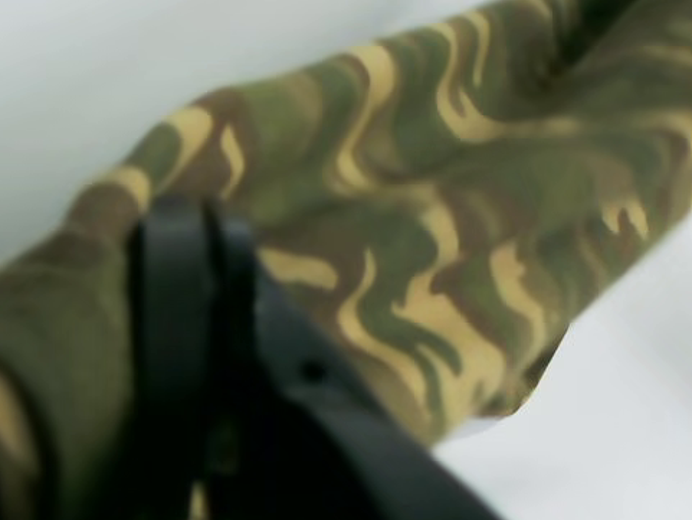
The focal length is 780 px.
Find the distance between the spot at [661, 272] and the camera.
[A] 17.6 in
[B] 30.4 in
B
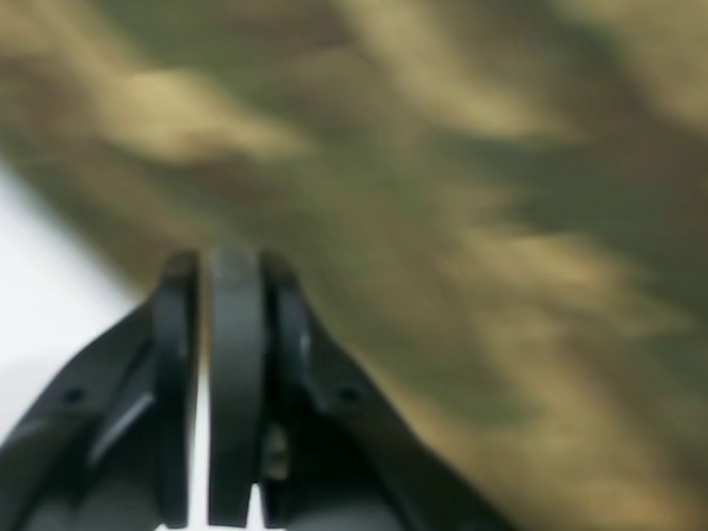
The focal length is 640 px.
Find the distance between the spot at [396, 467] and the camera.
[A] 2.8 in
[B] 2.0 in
A
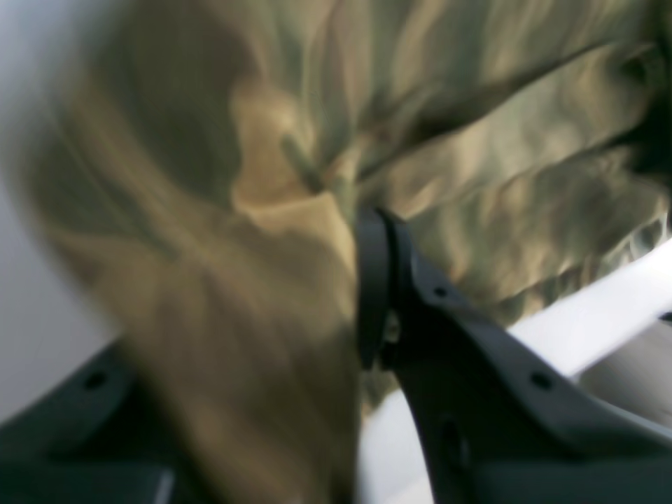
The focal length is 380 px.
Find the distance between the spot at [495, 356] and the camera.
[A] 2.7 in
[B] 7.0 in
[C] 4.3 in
A
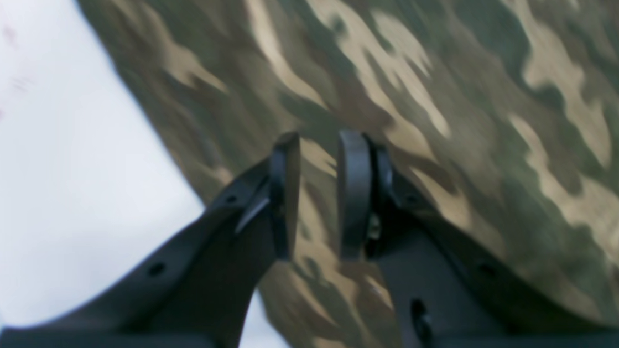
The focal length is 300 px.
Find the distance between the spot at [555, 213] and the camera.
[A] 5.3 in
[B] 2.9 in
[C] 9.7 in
A
